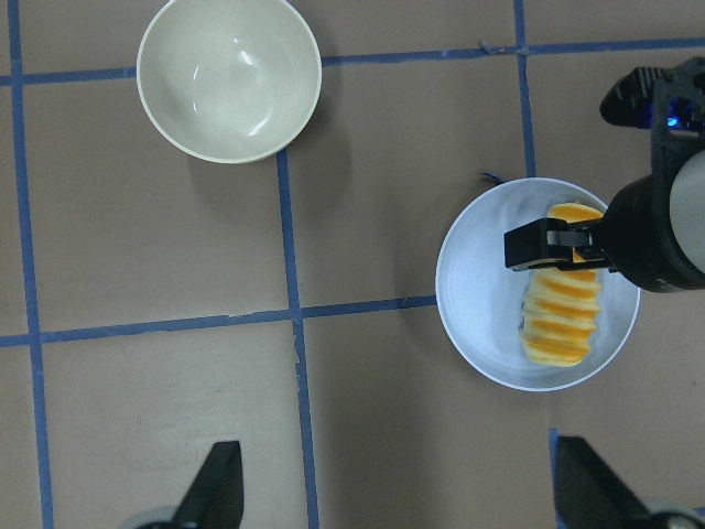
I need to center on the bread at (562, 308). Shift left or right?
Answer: right
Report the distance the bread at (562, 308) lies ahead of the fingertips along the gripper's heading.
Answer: approx. 306 mm
